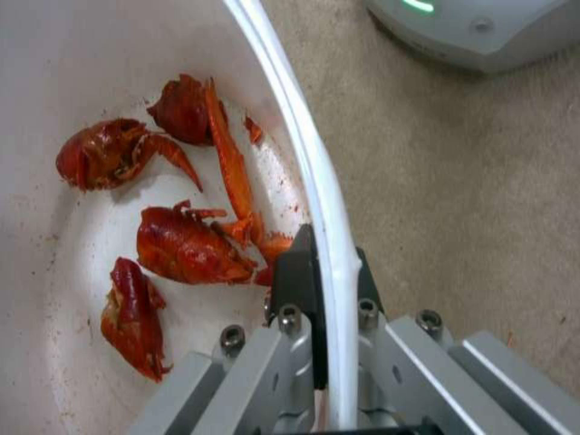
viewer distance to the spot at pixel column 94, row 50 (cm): 18.3
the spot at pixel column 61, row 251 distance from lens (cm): 21.1
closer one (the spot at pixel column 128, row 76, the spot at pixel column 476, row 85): spot at pixel column 128, row 76
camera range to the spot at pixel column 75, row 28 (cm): 17.5
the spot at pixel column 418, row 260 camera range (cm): 65.2
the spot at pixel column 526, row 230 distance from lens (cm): 57.5
